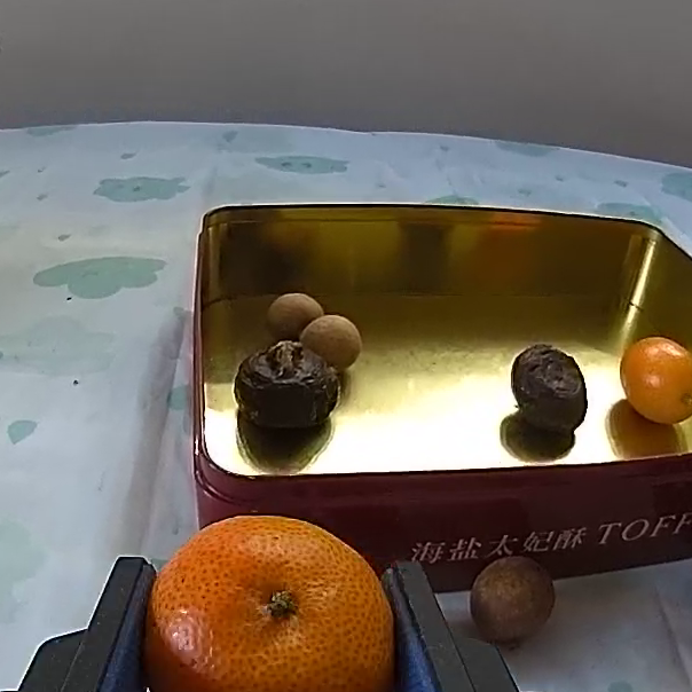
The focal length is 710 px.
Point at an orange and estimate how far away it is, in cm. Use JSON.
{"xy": [272, 634], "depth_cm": 9.5}
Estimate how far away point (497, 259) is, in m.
0.338
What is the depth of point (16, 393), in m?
0.283
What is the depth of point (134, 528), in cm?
22.7
